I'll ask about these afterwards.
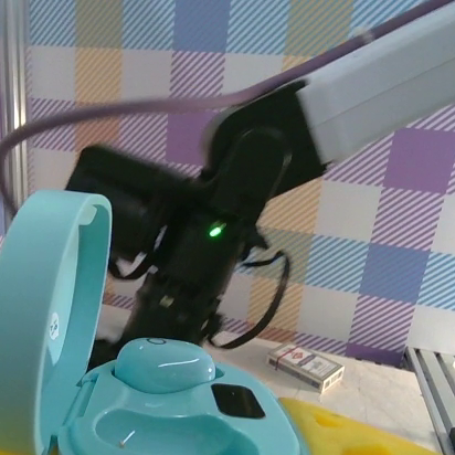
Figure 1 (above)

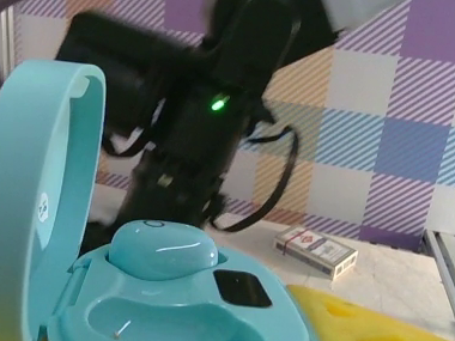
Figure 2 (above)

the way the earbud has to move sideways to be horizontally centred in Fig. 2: right.
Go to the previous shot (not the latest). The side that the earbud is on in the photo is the left.
